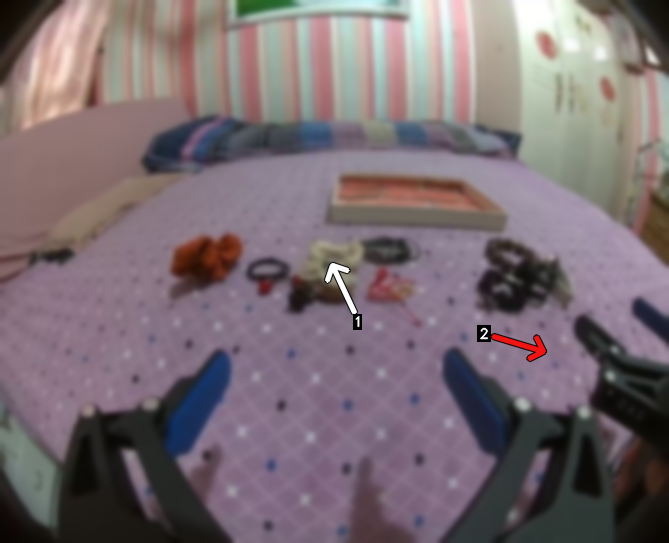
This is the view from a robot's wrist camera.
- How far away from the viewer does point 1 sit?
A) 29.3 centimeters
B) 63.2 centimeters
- A) 29.3 centimeters
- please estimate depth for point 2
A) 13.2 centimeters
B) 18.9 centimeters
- B) 18.9 centimeters
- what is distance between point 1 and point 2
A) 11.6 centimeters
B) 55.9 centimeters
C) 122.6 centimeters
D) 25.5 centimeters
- D) 25.5 centimeters
